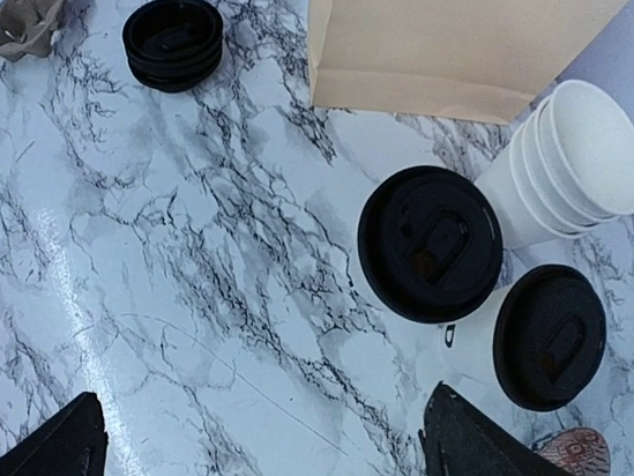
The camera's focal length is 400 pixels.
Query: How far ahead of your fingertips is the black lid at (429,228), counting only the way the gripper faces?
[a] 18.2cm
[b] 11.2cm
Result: b
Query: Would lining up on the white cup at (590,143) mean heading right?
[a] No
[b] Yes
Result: b
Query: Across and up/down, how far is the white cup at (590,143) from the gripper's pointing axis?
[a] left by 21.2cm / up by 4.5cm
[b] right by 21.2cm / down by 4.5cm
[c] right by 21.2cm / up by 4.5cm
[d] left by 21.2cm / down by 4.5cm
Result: c
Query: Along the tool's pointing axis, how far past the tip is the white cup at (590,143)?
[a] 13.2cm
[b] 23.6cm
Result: a
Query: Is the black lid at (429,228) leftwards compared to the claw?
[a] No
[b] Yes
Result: a
